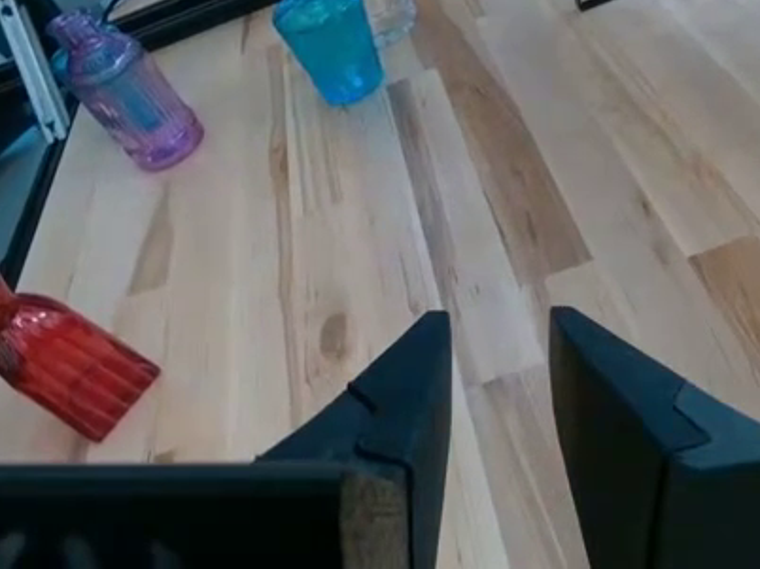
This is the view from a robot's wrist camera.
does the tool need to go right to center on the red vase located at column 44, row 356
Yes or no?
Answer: No.
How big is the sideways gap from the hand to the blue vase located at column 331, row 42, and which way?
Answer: Left: 9.3cm.
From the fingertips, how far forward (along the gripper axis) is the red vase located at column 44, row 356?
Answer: 18.0cm.
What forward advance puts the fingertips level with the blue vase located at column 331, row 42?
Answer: 38.3cm.
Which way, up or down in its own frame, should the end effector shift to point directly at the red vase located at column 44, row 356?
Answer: Down.
